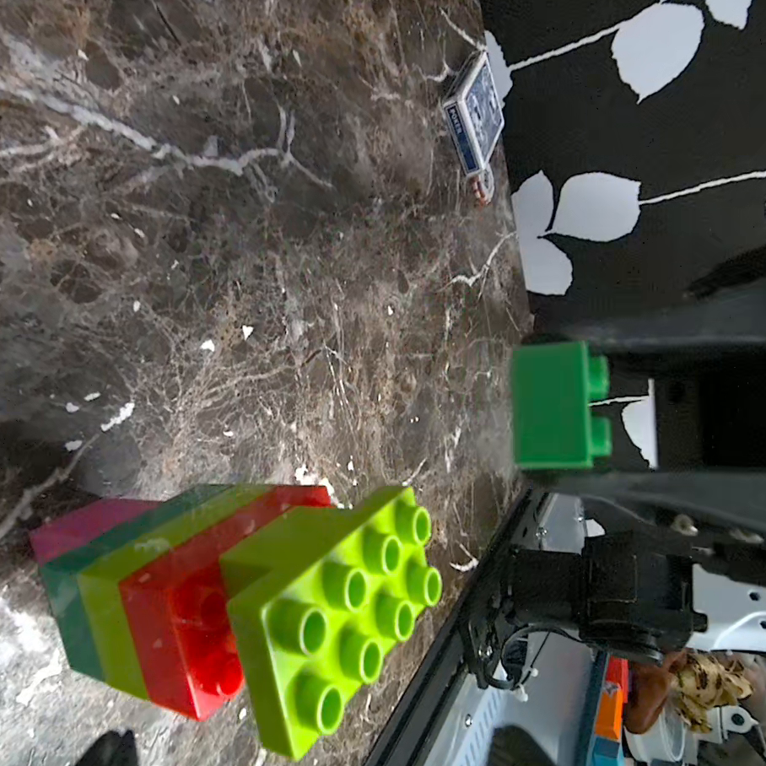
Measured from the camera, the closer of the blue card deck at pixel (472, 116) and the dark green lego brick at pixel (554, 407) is the dark green lego brick.
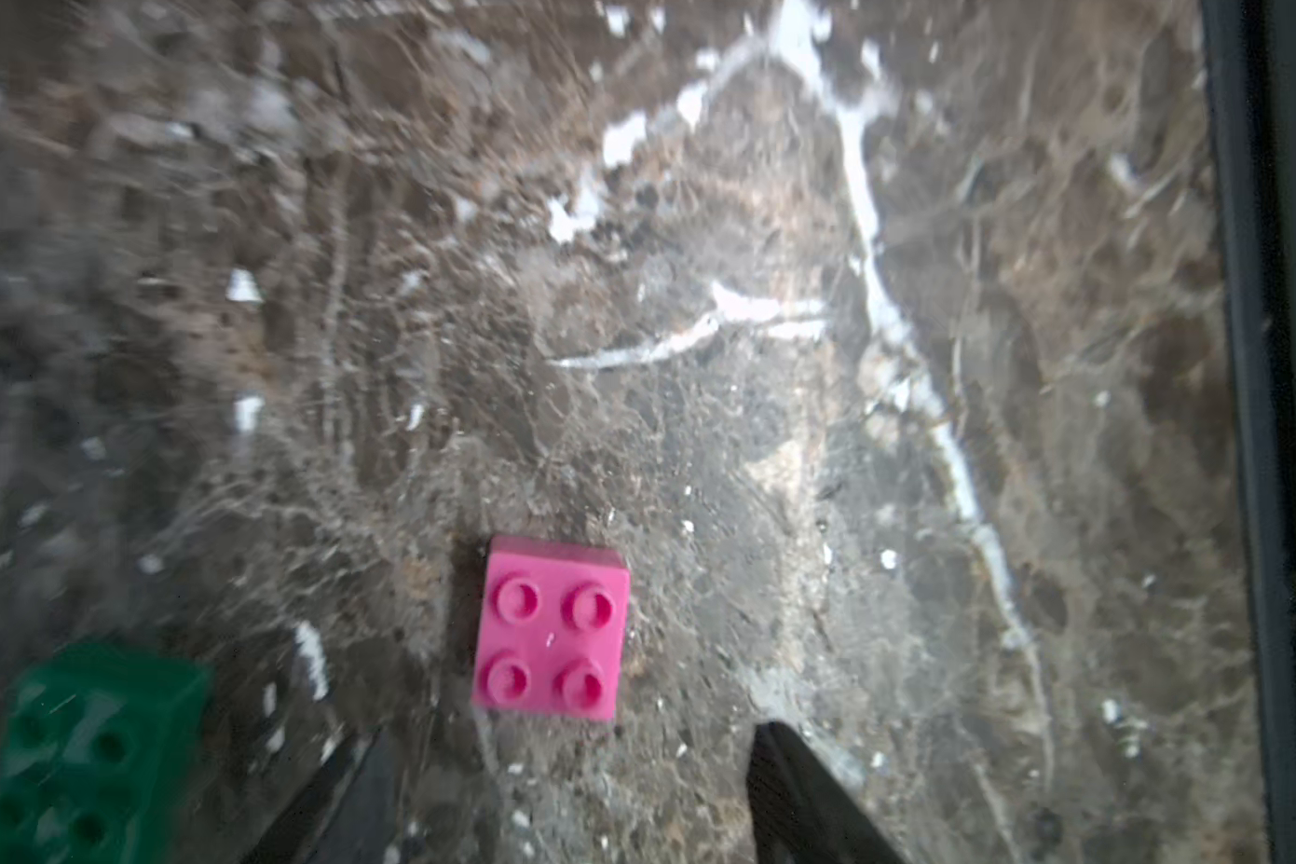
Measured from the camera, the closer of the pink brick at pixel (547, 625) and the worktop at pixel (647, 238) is the pink brick.
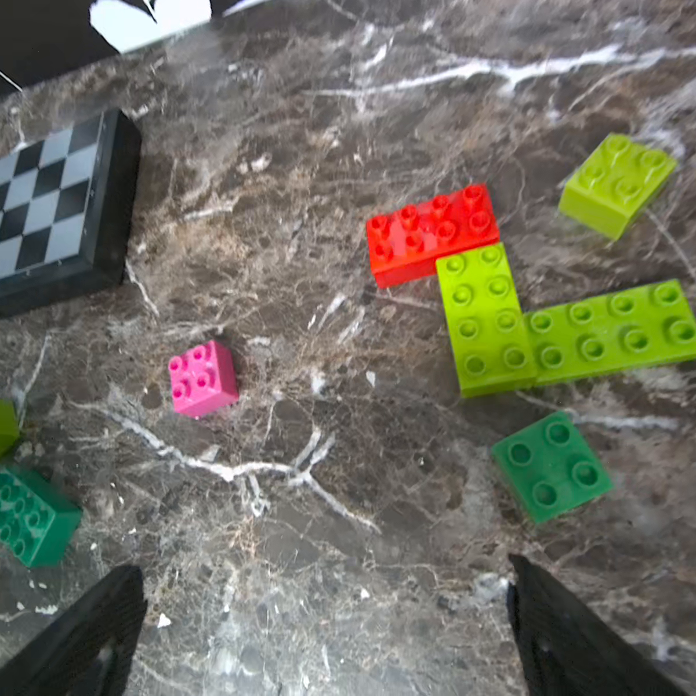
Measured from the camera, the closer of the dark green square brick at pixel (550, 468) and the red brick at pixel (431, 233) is the dark green square brick.
